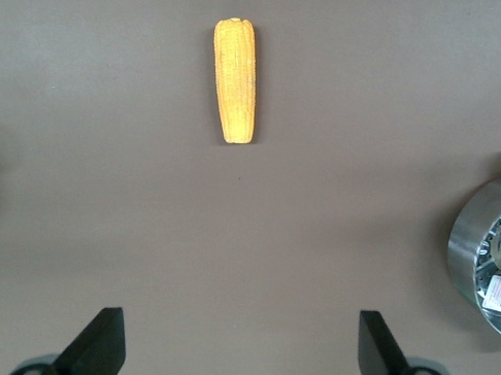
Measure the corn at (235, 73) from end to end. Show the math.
Physical span ≈ 15.0 cm
Endpoints: (233, 19), (238, 142)
Span in the image = sqrt((238 - 233)^2 + (142 - 19)^2) = 123 px
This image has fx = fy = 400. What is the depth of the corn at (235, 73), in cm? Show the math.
Depth = focal length * physical span / span in the image = 400 * 15.0 / 123 = 48.8 cm
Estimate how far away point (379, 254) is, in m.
0.589
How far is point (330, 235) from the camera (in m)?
0.580
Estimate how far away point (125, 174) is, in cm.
55.1
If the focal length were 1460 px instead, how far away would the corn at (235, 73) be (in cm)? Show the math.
Depth = focal length * physical span / span in the image = 1460 * 15.0 / 123 = 178.0 cm
